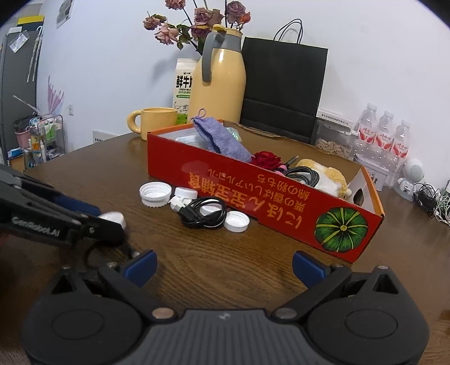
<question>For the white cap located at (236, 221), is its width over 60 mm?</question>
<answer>no</answer>
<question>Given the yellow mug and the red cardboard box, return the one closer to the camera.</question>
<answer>red cardboard box</answer>
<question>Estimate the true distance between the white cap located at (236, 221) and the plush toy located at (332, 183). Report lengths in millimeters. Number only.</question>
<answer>147</answer>
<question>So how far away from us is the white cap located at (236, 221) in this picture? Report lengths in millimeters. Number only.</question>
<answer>237</answer>
